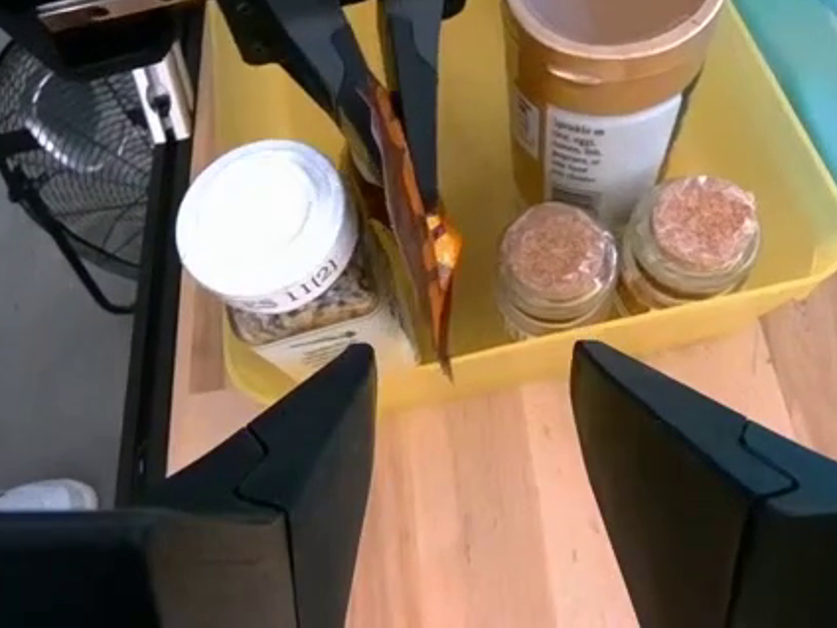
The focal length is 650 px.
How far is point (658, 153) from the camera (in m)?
0.202
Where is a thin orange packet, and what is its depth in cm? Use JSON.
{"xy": [405, 214], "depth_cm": 17.4}
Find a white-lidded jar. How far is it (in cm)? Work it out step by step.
Position in the image: (263, 232)
Edges: (227, 306), (364, 235)
Span in pixels = sqrt((364 - 227)^2 + (306 - 235)^2) = 154 px
Actual span: about 3.8 cm
Depth = focal length * actual span / span in pixels = 650 * 3.8 / 154 = 16.0 cm
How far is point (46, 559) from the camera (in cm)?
3.5
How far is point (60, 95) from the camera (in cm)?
85.0
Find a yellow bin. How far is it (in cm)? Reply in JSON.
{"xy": [798, 222], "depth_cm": 19.2}
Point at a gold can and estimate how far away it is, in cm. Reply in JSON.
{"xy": [612, 54], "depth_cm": 16.5}
